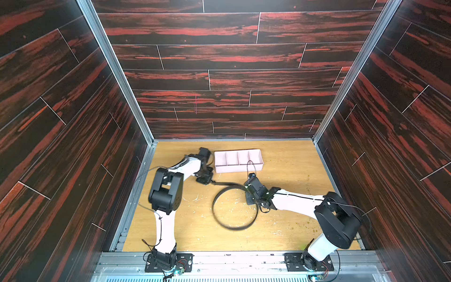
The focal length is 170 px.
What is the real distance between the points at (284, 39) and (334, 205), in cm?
71.1
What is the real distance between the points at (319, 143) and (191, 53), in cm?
102.7
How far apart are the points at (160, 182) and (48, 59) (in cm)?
52.6
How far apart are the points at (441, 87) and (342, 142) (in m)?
0.46
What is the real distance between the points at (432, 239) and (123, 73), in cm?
142.9
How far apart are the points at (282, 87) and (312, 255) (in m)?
0.80
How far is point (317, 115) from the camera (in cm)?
109.5
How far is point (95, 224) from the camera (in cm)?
74.3
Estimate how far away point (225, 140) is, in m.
1.23
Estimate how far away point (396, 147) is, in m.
0.67
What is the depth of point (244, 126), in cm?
115.8
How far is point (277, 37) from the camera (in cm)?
75.2
